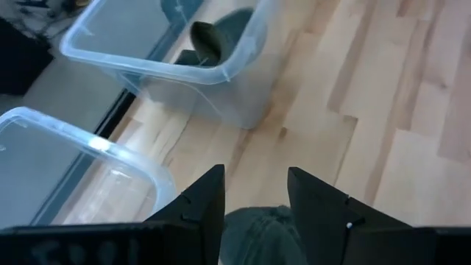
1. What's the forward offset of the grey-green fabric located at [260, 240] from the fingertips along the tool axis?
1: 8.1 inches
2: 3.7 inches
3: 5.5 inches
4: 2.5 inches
4
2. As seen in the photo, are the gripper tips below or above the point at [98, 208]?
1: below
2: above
2
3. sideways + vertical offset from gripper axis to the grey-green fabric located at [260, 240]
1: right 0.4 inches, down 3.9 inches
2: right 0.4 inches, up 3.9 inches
1
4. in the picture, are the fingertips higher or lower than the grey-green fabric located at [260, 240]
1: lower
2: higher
2
